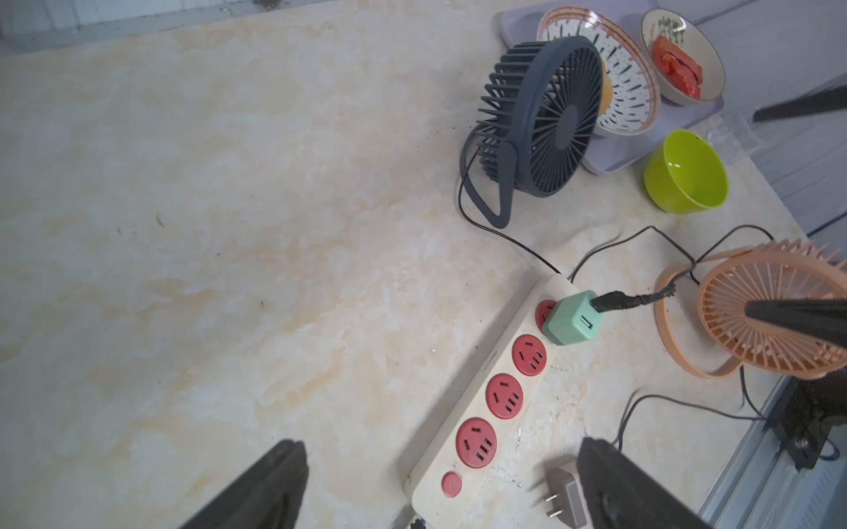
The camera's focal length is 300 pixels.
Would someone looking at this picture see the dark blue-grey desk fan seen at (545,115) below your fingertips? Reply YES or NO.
NO
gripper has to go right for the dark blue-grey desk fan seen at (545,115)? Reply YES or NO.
YES
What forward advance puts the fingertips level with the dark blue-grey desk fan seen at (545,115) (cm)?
23.0cm
